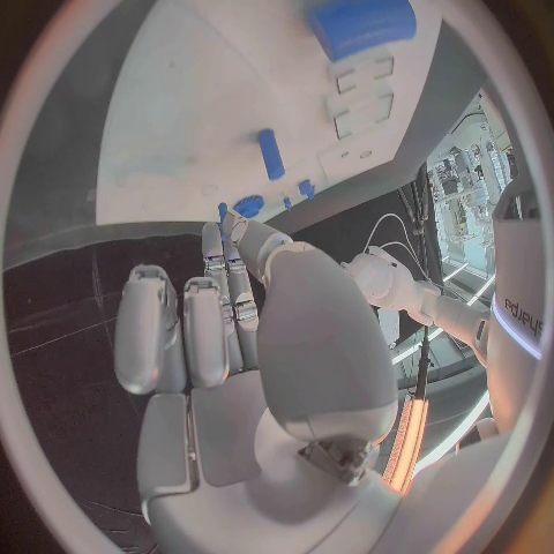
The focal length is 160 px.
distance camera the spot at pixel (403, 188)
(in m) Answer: 0.544 m
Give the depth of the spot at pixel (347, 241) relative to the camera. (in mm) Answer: 734 mm
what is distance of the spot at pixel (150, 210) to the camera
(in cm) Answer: 18.3 cm
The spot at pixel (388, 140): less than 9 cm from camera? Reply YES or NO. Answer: NO
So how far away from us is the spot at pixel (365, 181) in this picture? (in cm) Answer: 36.9 cm
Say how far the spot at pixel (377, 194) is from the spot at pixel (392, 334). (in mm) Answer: 1039 mm
